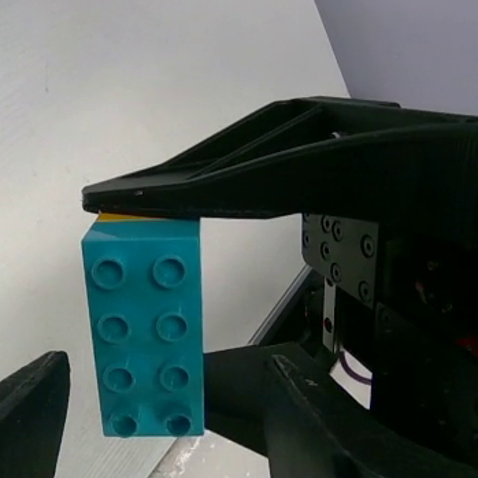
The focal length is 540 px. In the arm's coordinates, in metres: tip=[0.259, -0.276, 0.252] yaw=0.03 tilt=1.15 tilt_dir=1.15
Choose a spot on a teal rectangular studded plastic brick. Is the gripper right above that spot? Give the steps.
Teal rectangular studded plastic brick: pixel (140, 262)
Spot straight below the gripper: (162, 365)
Offset right in the image: about -0.013 m
Offset up in the image: about 0.027 m
Image right, in the arm's axes = (cos(yaw), sin(yaw)) = (cos(0.03), sin(0.03)) = (1.000, 0.030)
Image up, in the arm's axes = (-sin(yaw), cos(yaw)) = (-0.030, 1.000)
Move = offset right * image right + offset up * image up = -0.013 * (1.000, 0.030) + 0.027 * (-0.030, 1.000) = (-0.014, 0.027) m
New position = tip + move = (0.259, -0.276) + (-0.014, 0.027) = (0.245, -0.249) m
Distance to move = sqrt((-0.014)^2 + 0.027^2) = 0.030 m
Lined up (within 0.02 m)? 0.030 >= 0.02, so no
